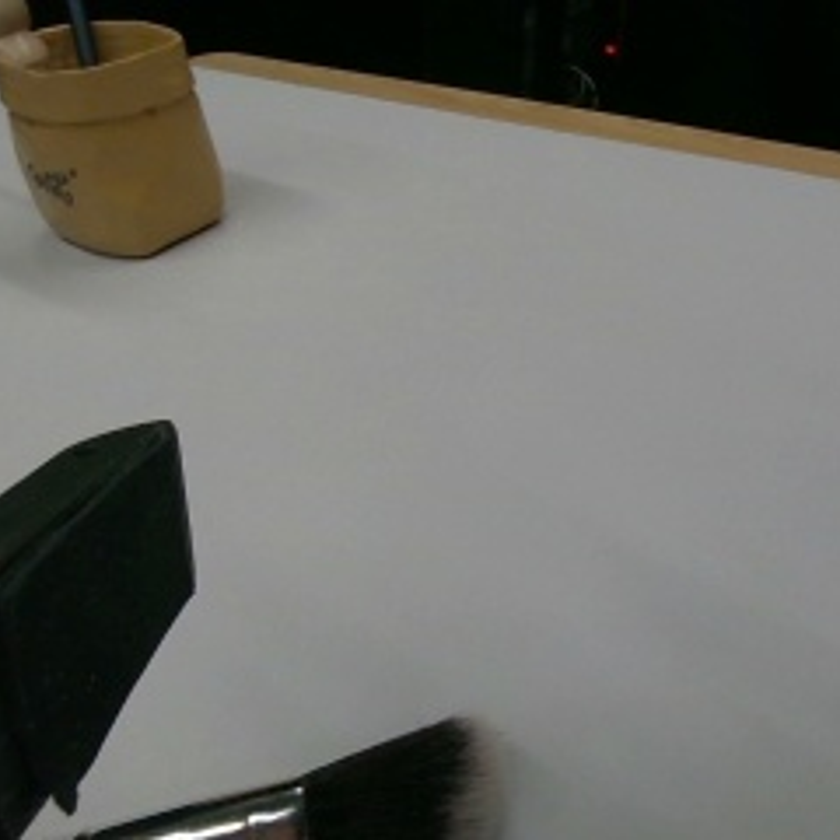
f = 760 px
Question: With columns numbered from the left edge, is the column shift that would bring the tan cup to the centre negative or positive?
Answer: positive

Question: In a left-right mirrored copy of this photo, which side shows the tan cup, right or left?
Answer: right

